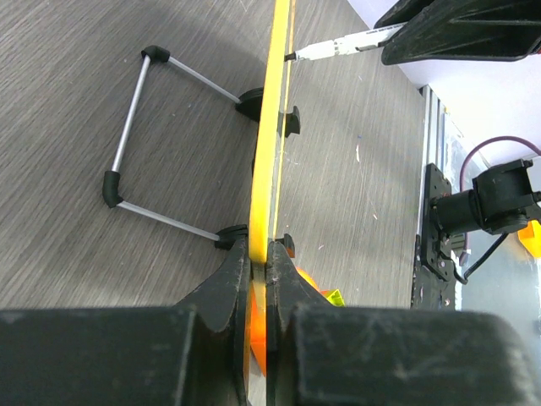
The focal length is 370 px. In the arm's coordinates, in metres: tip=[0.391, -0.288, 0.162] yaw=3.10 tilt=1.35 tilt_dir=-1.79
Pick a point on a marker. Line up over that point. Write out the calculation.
Marker: pixel (363, 41)
Spot straight below the gripper: (133, 296)
Gap right in the picture ≈ 0.045 m
Gap up in the picture ≈ 0.115 m
Picture right, in the arm's axes = (cos(yaw), sin(yaw)) = (cos(3.10), sin(3.10)) = (-0.999, 0.042)
Picture up, in the arm's axes = (-sin(yaw), cos(yaw)) = (-0.042, -0.999)
Move = gap right * picture right + gap up * picture up = 0.045 * (-0.999, 0.042) + 0.115 * (-0.042, -0.999) = (-0.050, -0.113) m
New position = tip + move = (0.391, -0.288) + (-0.050, -0.113) = (0.341, -0.401) m
Distance to move = sqrt((-0.050)^2 + (-0.113)^2) = 0.124 m
Lined up before moving (within 0.02 m)? 0.124 >= 0.02, so no
